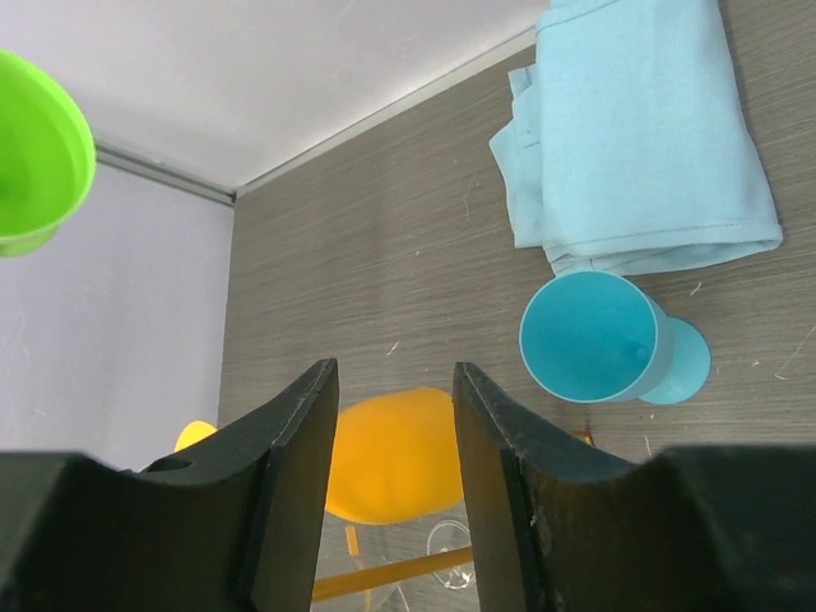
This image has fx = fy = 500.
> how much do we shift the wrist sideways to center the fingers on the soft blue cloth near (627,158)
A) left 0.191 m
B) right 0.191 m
B
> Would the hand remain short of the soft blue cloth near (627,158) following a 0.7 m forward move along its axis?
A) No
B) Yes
A
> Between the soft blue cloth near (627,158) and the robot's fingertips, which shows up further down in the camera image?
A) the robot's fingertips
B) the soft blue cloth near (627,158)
A
